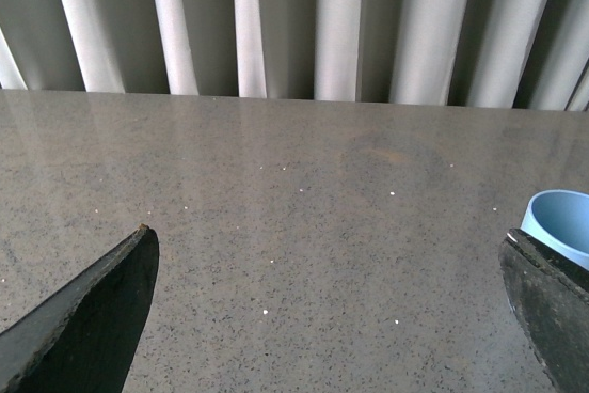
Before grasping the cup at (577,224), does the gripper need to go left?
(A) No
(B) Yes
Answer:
A
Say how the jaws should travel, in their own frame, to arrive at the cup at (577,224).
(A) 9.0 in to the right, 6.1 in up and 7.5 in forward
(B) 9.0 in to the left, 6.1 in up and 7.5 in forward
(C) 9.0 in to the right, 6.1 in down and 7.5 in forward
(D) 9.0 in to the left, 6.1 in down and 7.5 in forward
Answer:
C
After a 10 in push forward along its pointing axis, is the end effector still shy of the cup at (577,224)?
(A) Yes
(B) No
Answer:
B
